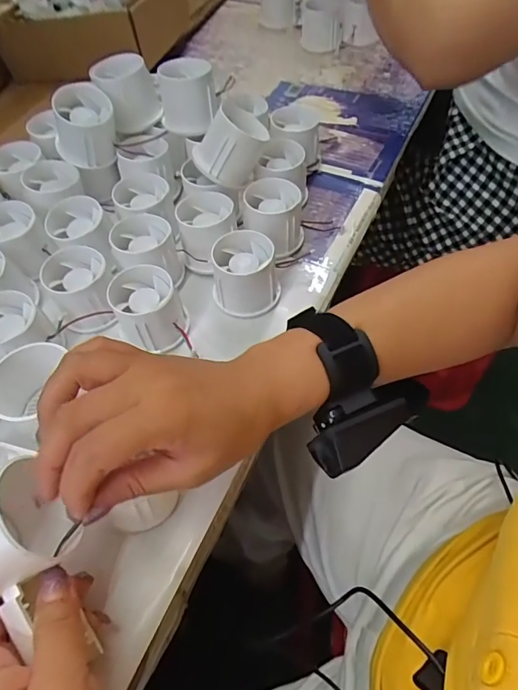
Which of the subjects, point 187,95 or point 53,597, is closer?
point 53,597

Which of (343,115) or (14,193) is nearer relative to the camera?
(14,193)

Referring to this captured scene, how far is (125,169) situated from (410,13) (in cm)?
30.2

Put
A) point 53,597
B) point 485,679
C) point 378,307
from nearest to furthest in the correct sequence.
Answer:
point 485,679 < point 53,597 < point 378,307

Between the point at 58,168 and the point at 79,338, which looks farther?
the point at 58,168

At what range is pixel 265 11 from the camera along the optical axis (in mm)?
691

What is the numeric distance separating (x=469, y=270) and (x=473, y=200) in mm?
445

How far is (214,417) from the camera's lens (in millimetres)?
233

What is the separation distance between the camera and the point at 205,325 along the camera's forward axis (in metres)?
0.384

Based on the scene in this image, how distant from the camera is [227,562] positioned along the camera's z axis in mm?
875

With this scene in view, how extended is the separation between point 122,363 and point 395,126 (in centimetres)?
45.6

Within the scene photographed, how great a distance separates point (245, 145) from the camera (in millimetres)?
383

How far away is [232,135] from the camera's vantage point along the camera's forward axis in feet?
1.230

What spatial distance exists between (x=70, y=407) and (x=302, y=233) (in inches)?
11.18

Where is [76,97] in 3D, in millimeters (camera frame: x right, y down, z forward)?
(-168, -227, 415)

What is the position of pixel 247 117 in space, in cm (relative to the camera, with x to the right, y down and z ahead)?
(-1.0, -20.8, 41.2)

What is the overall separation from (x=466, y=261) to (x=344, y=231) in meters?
0.152

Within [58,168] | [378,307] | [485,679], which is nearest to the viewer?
[485,679]

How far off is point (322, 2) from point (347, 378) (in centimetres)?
64.8

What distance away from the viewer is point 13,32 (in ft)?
1.830

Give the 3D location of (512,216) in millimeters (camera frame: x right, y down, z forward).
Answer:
(368, -186, 657)

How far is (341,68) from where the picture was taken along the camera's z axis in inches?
24.40

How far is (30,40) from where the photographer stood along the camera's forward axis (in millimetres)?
564
